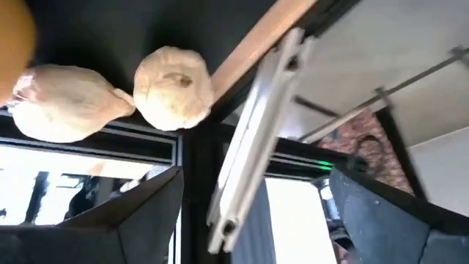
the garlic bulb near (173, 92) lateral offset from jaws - Left 4.1 centimetres
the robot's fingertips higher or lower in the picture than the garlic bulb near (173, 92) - Lower
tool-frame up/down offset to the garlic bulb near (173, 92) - Up 3.5 centimetres
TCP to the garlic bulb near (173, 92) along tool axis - 2.0 centimetres
